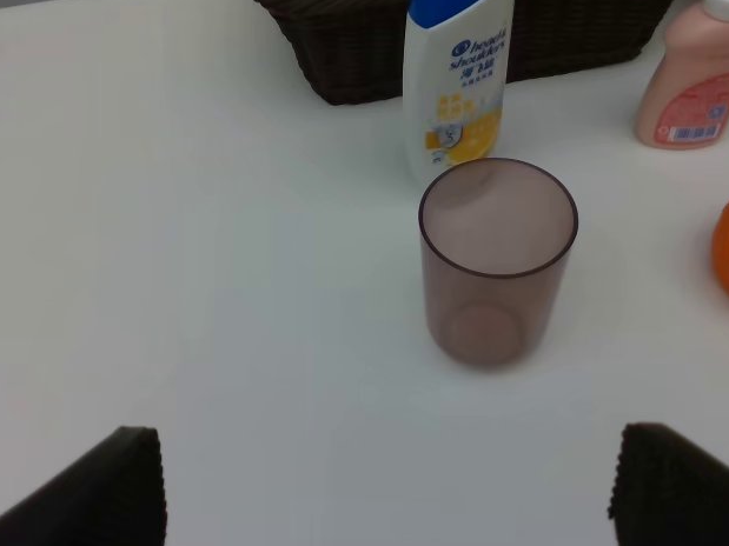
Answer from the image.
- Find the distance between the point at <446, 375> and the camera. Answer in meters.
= 0.389
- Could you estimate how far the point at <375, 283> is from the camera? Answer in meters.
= 0.426
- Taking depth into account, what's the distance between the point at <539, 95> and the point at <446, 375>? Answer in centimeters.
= 23.4
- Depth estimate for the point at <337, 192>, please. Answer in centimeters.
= 46.9
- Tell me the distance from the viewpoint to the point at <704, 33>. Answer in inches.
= 15.8
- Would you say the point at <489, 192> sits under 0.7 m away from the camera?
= yes
